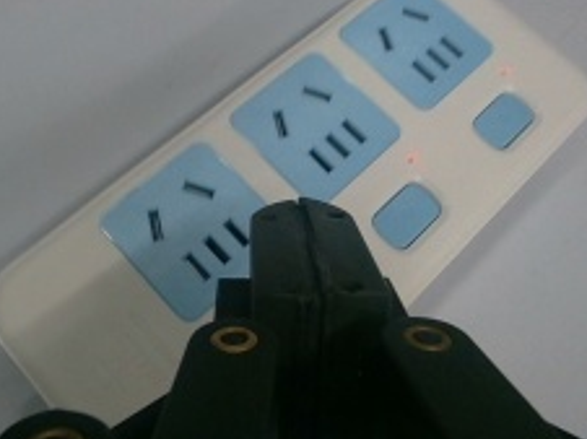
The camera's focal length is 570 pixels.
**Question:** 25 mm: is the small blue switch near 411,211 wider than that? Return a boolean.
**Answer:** false

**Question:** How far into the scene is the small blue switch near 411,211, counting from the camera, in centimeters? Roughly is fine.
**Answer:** I'd say 14 cm.

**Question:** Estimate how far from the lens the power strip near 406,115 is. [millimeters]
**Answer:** That's 151 mm.

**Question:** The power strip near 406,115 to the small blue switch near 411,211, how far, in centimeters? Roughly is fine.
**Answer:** Close to 3 cm.

